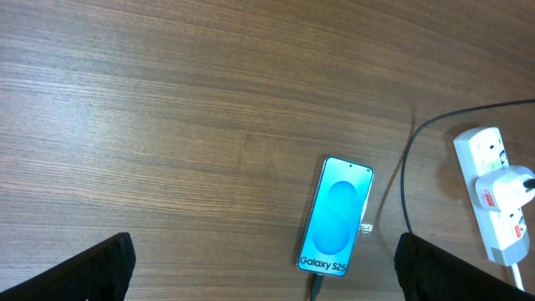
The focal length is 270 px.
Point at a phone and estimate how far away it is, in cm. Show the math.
Position in the image: (344, 185)
Endpoints: (320, 274), (350, 162)
Size in pixels = √((350 - 320)² + (274 - 162)²) = 116 px
Real size ≈ 14.5 cm
Depth = focal length × real size / size in pixels = 270 × 14.5 / 116 = 33.8 cm
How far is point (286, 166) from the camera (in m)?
0.332
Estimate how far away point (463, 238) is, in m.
0.403
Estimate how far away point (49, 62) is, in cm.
27.0
